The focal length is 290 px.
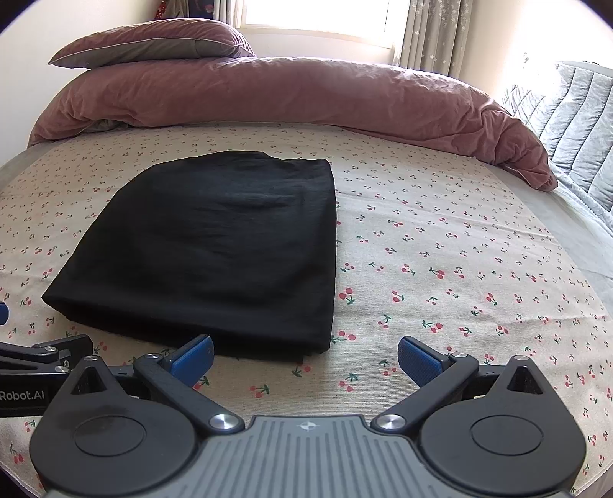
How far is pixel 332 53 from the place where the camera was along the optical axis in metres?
1.844

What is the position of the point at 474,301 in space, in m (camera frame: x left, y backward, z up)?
(-0.162, -0.246, -0.032)

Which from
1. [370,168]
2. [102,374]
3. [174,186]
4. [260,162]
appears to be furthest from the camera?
[370,168]

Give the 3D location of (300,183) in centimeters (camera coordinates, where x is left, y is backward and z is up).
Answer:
(1.2, -35.7, 11.0)

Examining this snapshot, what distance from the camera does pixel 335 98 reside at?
58.5cm

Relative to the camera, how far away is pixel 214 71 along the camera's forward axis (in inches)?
20.70

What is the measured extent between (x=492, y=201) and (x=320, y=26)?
2.237m

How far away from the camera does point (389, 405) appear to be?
0.165 metres

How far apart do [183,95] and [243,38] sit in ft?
1.068

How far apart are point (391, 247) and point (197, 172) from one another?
26.9 cm

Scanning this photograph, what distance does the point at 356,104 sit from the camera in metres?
0.598

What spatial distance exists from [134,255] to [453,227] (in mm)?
379

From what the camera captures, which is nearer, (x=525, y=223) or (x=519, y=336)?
(x=519, y=336)

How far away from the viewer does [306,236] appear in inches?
10.62

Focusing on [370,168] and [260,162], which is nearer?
[260,162]

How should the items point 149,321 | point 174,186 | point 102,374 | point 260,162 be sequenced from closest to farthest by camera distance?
point 102,374 < point 149,321 < point 174,186 < point 260,162

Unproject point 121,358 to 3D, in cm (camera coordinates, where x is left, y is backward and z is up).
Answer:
(13.5, -16.4, -6.4)

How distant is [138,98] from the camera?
0.516 m

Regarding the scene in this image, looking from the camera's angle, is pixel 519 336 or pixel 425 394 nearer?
pixel 425 394

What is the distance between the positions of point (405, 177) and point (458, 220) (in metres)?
0.140

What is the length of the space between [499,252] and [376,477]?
14.73 inches

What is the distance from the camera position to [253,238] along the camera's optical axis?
0.257 metres

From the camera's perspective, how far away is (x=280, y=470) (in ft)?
0.140
